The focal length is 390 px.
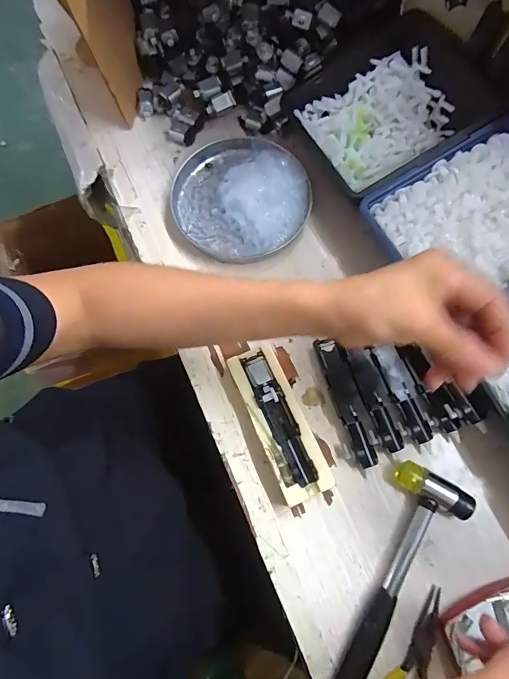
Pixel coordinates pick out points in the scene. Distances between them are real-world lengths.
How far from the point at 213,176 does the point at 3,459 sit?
0.343m

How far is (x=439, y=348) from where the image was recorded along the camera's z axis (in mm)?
236

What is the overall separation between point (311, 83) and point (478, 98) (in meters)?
0.163

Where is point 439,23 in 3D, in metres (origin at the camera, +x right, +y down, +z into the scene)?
(0.178, -0.304, 0.379)

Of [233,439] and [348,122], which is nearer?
[233,439]

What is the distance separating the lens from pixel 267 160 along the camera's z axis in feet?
1.397

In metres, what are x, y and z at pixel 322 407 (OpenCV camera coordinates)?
(0.064, 0.064, 0.371)

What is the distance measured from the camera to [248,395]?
356 millimetres

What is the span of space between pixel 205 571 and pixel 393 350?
30.0 cm

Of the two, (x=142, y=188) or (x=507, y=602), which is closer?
(x=507, y=602)

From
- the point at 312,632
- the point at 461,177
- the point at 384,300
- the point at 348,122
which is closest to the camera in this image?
the point at 384,300

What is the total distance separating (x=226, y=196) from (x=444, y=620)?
0.433 m

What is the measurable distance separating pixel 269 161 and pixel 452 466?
1.163ft

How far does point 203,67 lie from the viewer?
45.1 cm

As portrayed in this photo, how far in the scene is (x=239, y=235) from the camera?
1.376 feet

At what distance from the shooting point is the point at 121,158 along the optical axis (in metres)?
0.446

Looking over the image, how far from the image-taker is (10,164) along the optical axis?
1289mm

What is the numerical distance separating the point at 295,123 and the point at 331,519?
40.7 cm

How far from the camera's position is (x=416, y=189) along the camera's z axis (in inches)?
14.42

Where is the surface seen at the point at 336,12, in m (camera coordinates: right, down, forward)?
(0.086, -0.346, 0.416)

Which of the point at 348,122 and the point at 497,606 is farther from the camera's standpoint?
the point at 348,122

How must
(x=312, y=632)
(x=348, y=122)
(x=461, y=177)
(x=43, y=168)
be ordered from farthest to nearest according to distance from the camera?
(x=43, y=168), (x=348, y=122), (x=461, y=177), (x=312, y=632)

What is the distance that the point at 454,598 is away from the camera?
0.327 metres
